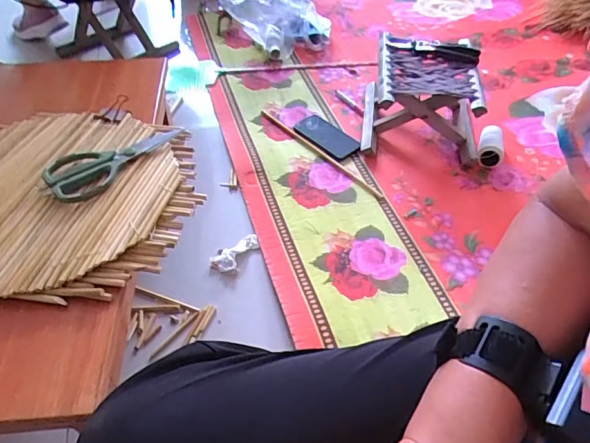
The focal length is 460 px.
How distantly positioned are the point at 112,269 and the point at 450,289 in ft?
1.844

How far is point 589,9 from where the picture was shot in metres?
1.347

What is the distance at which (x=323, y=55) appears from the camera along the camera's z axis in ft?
4.172

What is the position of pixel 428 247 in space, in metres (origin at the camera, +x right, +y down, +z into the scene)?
(0.254, 0.049, 0.875)

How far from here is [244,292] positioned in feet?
2.693

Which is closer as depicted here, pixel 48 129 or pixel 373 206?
pixel 48 129

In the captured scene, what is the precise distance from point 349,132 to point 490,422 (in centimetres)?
89.6

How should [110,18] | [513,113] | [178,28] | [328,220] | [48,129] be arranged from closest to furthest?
[48,129]
[328,220]
[513,113]
[110,18]
[178,28]

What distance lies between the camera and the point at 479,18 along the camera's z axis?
1.332 meters

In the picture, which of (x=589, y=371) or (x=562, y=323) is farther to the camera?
(x=562, y=323)

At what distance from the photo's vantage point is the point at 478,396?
0.254 m

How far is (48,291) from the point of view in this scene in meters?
0.537

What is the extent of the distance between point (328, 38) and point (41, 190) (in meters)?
0.915

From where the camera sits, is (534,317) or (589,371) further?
(534,317)

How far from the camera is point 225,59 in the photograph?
4.309 feet

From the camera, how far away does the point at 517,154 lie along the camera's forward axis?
1.037m

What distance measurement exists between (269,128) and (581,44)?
975 mm

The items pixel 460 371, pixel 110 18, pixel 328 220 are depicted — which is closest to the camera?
pixel 460 371

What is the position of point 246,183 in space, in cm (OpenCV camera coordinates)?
(-10.3, -8.1, 97.6)

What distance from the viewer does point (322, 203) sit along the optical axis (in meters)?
0.948

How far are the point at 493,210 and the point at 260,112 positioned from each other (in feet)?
1.894

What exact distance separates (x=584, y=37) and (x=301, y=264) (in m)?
1.181

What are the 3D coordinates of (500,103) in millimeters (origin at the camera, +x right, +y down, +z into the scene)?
(517, -297, 1159)
